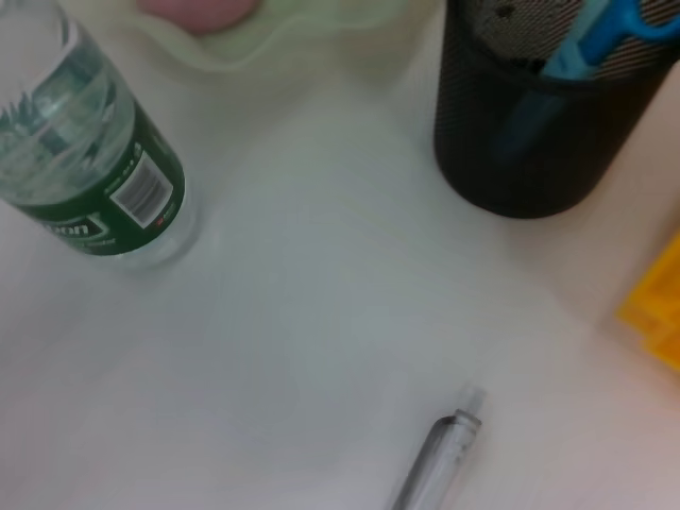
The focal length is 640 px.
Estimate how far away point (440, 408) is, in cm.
25.9
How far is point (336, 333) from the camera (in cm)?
27.2
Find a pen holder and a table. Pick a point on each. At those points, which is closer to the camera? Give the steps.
Pen holder: at (542, 118), depth ~ 21.3 cm
Table: at (308, 329), depth ~ 27.3 cm
Compare the depths: 21.3 < 27.3
Closer: pen holder
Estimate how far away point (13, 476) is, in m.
0.261
